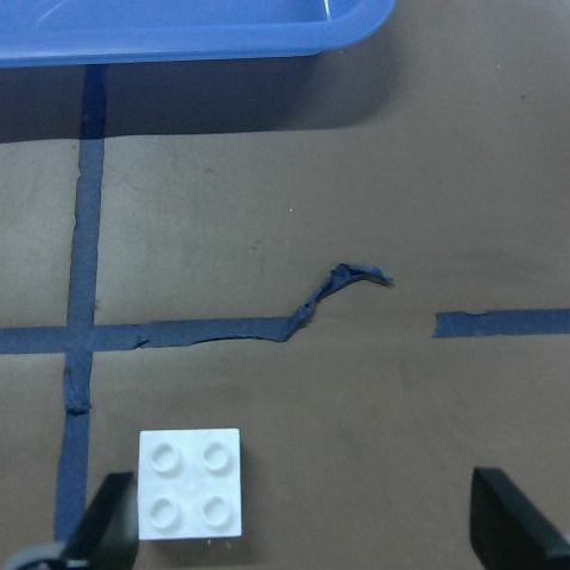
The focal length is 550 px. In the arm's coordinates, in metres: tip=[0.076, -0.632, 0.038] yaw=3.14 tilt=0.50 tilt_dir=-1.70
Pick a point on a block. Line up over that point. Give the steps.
Block: at (190, 483)
Going straight down, the gripper lands at: (288, 488)
Error right in the image ≈ -0.033 m
Error up in the image ≈ 0.002 m
Image right, in the arm's axes = (cos(yaw), sin(yaw)) = (cos(3.14), sin(3.14)) = (-1.000, 0.002)
Image up, in the arm's axes = (-sin(yaw), cos(yaw)) = (-0.002, -1.000)
Move = error right × image right + error up × image up = -0.033 × (-1.000, 0.002) + 0.002 × (-0.002, -1.000) = (0.033, -0.002) m
Target = tip + move = (0.076, -0.632) + (0.033, -0.002) = (0.109, -0.634) m
Length of the move = √(0.033² + (-0.002)²) = 0.033 m
Lined up already (within 0.02 m)? 0.033 ≥ 0.02, so no
